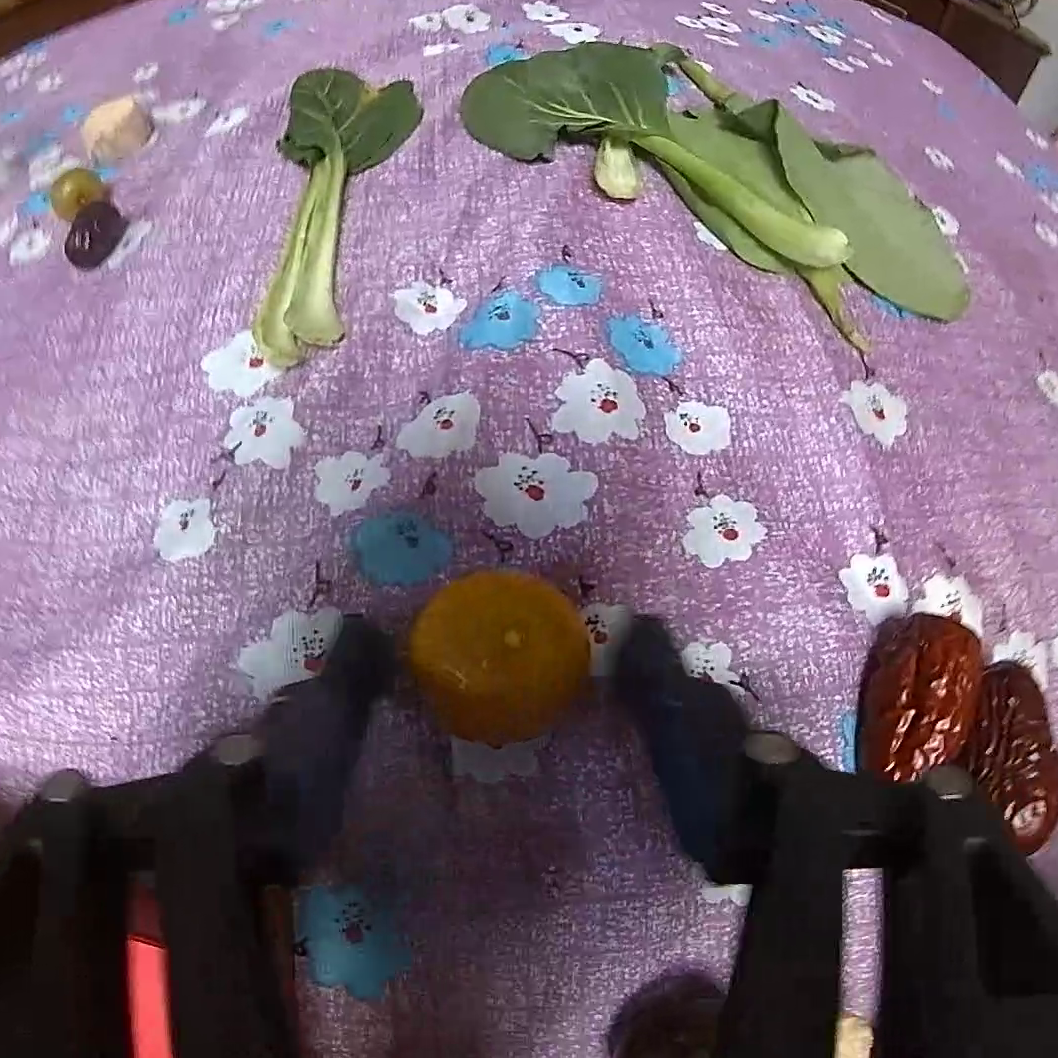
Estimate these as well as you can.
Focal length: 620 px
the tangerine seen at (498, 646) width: 3.1cm
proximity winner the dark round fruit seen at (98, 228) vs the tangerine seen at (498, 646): the tangerine
